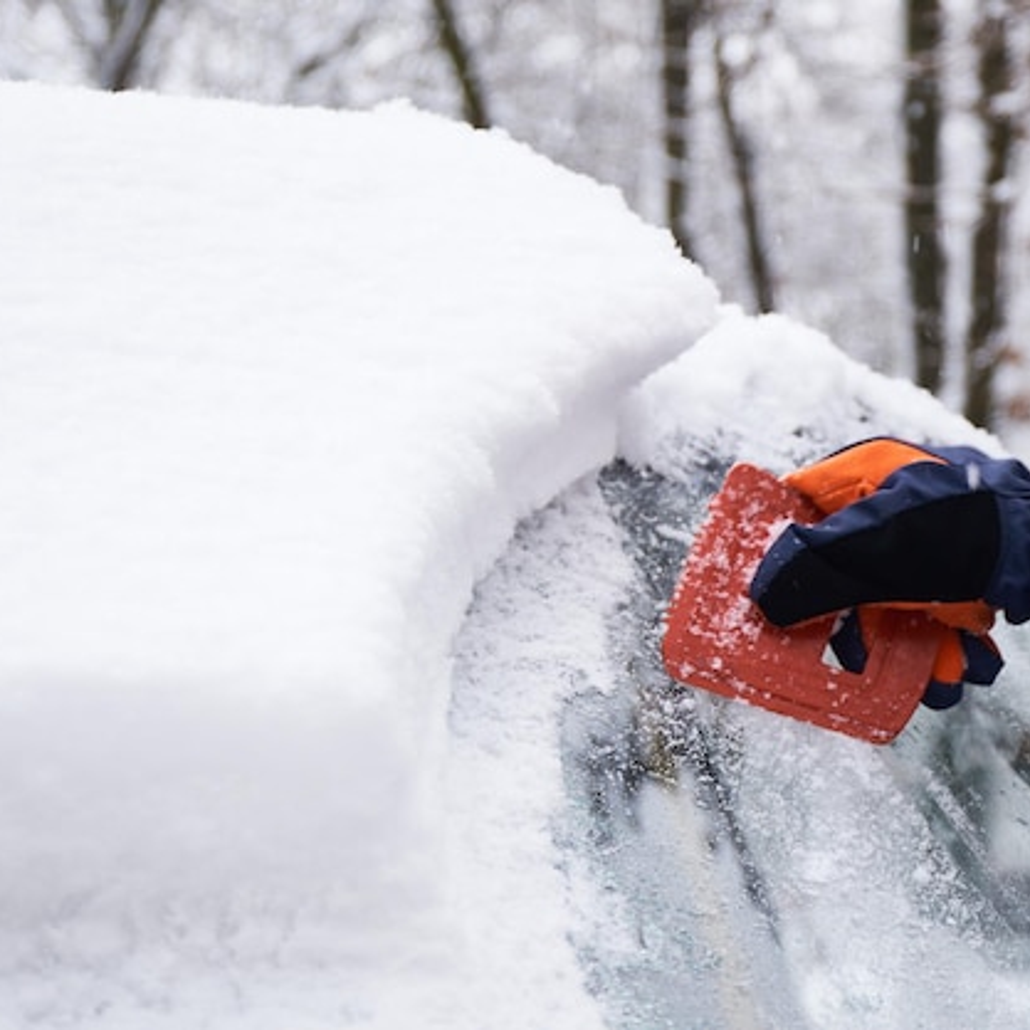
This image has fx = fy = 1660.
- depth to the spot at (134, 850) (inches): 23
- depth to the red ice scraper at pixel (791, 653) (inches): 30
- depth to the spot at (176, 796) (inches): 23
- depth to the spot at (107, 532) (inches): 24
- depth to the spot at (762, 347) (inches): 39
